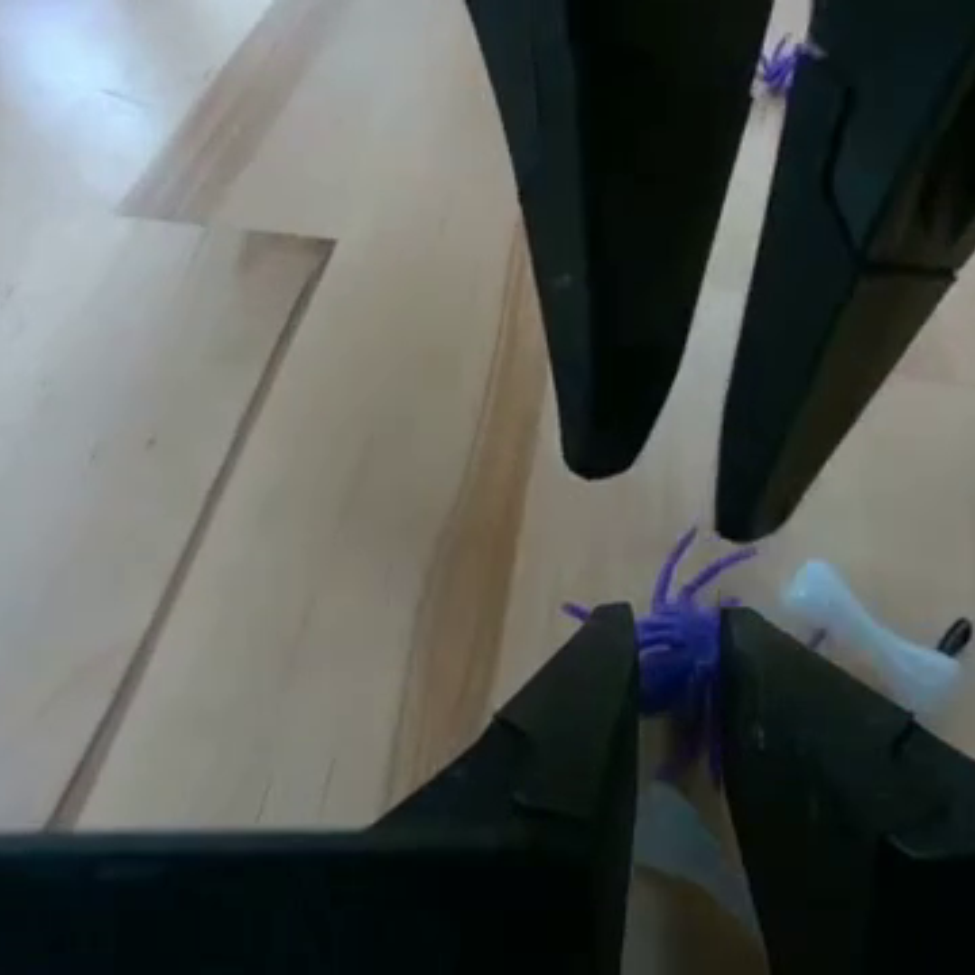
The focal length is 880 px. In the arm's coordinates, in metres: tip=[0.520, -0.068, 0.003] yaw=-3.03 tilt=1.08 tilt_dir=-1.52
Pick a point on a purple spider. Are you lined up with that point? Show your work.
Purple spider: pixel (670, 629)
Spot straight below the gripper: (674, 662)
Gap right in the image ~ 0.001 m
Gap up in the image ~ 0.005 m
Image right, in the arm's axes = (cos(yaw), sin(yaw)) = (cos(-3.03), sin(-3.03)) = (-0.994, -0.111)
Image up, in the arm's axes = (-sin(yaw), cos(yaw)) = (0.111, -0.994)
Move = gap right * image right + gap up * image up = 0.001 * (-0.994, -0.111) + 0.005 * (0.111, -0.994) = (0.000, -0.005) m
Target = tip + move = (0.520, -0.068) + (0.000, -0.005) = (0.520, -0.073) m
Distance to move = sqrt(0.000**2 + (-0.005)**2) = 0.005 m
Lined up (within 0.02 m)? 0.005 < 0.02, so yes
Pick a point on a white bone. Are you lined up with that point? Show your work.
White bone: pixel (876, 645)
Spot straight below the gripper: (674, 662)
Gap right in the image ~ 0.028 m
Gap up in the image ~ 0.004 m
Image right, in the arm's axes = (cos(yaw), sin(yaw)) = (cos(-3.03), sin(-3.03)) = (-0.994, -0.111)
Image up, in the arm's axes = (-sin(yaw), cos(yaw)) = (0.111, -0.994)
Move = gap right * image right + gap up * image up = 0.028 * (-0.994, -0.111) + 0.004 * (0.111, -0.994) = (-0.027, -0.007) m
Target = tip + move = (0.520, -0.068) + (-0.027, -0.007) = (0.493, -0.075) m
Distance to move = sqrt((-0.027)**2 + (-0.007)**2) = 0.028 m
Lined up (within 0.02 m)? 0.028 >= 0.02, so no
